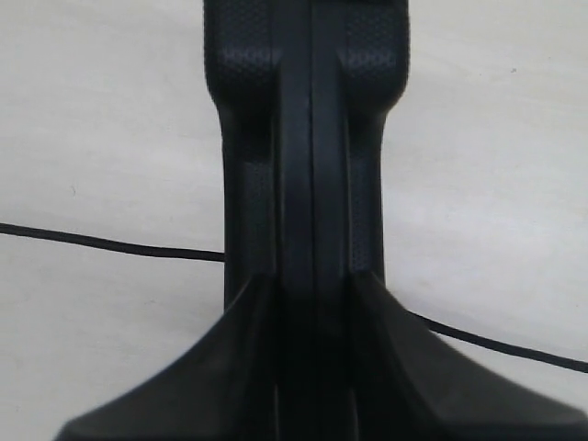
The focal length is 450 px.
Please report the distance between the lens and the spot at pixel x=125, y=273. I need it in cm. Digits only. 33.1
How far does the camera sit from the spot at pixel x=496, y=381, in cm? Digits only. 6.4
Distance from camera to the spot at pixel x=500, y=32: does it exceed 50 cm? No
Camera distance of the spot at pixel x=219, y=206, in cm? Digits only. 33.4
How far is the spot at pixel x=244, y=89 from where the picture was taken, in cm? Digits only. 11.6
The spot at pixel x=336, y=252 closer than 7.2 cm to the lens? No
